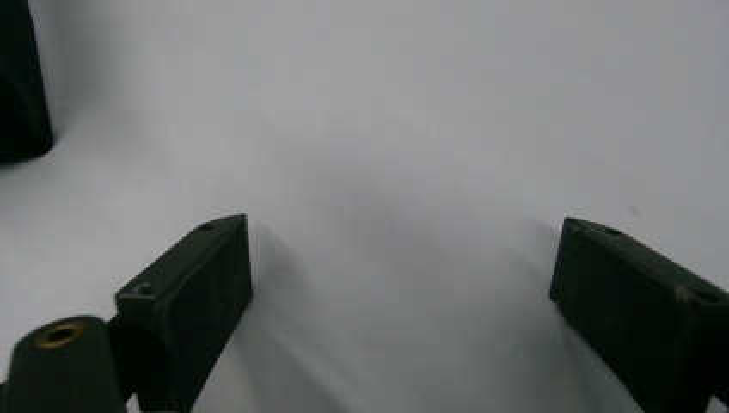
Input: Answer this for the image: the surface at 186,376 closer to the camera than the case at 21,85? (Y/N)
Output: Y
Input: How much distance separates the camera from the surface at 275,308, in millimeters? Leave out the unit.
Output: 85
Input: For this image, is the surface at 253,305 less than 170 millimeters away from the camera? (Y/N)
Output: Y
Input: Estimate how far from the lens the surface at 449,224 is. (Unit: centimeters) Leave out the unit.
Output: 9.5
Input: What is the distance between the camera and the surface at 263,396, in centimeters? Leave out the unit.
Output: 8.1
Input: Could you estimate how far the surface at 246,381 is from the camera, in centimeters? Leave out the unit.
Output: 7.9
